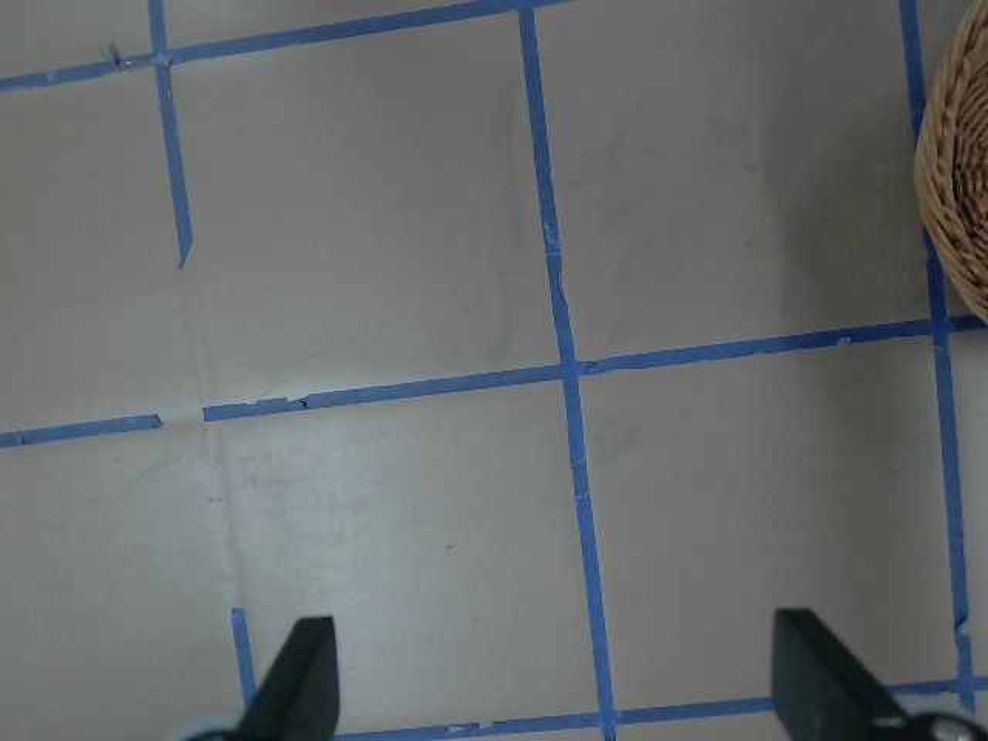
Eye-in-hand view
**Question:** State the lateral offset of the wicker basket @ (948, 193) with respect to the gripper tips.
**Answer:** Right: 22.9 cm

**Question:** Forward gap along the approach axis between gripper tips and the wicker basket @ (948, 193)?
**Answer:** ~24.0 cm

